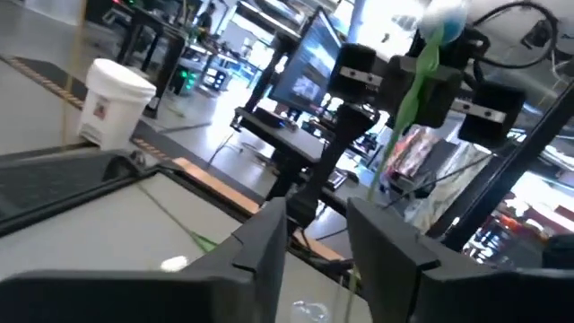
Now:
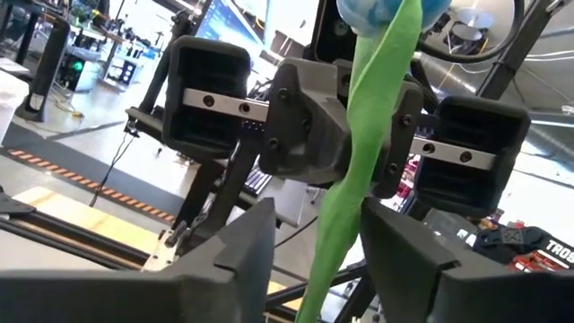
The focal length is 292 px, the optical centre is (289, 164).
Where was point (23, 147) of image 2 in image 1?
[143, 137]
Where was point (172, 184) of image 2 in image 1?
[251, 181]
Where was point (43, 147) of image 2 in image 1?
[156, 139]
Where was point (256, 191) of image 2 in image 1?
[334, 186]
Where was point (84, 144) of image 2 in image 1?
[185, 139]
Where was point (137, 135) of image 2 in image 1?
[239, 129]
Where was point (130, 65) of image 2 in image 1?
[221, 75]
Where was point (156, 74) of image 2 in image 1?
[260, 80]
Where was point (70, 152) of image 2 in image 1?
[174, 145]
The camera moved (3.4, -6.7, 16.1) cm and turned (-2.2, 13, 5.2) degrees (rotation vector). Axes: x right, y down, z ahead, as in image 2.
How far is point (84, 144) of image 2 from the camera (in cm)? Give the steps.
In image 1: (185, 139)
Lens distortion: small
Without the rotation = (185, 139) rotated by (2.2, -13, -5.2) degrees = (99, 138)
Shift in x = 99 − 84 = 15 px
Pixels from centre = 99 − 289 = -190 px
Depth = (focal length × move right − pixels from centre × move ahead) / shift = (292 × 3.4 − (-190) × 16.1) / 15 = (992.8 − (-3059)) / 15 = 4051.8 / 15 = 270.1 cm
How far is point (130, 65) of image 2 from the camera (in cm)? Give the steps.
In image 1: (221, 75)
Lens distortion: small
Without the rotation = (221, 75) rotated by (2.2, -13, -5.2) degrees = (135, 64)
Shift in x = 135 − 130 = 5 px, too small to triangulate
Depth by eye ≈ 474.3 cm
